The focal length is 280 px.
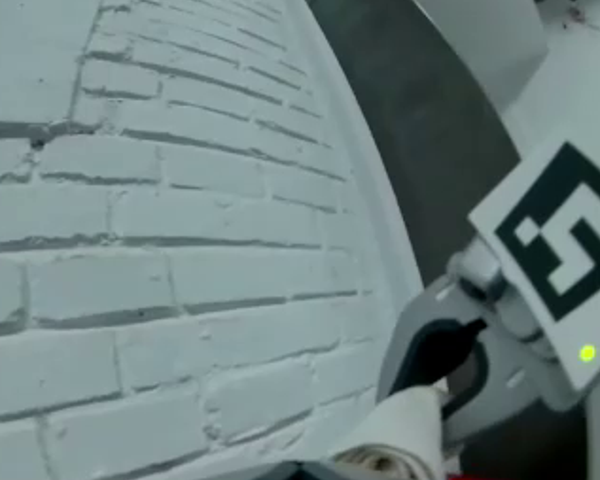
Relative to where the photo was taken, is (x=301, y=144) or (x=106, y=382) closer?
(x=106, y=382)

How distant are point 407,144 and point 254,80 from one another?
0.268 meters

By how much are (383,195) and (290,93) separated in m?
0.244

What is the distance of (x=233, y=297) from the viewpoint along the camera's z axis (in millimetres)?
290

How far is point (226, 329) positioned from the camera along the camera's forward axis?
0.882 ft

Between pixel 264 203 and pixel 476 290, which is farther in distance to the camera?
pixel 264 203

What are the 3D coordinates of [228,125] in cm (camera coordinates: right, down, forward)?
(-9.4, -15.8, 38.6)

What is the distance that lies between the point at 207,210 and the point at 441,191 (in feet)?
1.110

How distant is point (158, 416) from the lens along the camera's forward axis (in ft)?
0.633

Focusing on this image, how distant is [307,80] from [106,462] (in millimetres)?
675

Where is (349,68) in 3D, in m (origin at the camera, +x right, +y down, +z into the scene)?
(0.101, -0.358, 0.583)

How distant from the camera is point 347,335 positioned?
374mm

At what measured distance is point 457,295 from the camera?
0.163 meters

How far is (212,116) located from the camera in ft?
1.232

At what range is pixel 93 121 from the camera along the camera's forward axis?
26.7 centimetres

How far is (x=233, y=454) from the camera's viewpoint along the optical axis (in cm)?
21.5

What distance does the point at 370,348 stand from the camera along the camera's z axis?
1.284 ft

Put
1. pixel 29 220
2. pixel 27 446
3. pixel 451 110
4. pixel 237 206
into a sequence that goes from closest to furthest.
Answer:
pixel 27 446
pixel 29 220
pixel 237 206
pixel 451 110

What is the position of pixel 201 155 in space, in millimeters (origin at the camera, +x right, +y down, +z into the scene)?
(-115, -104, 338)

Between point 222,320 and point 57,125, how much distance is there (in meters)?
0.266

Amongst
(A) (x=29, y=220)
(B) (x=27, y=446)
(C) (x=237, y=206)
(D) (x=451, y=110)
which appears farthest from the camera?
(D) (x=451, y=110)

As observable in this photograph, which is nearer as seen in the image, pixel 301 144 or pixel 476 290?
pixel 476 290

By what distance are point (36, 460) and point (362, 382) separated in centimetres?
37.9
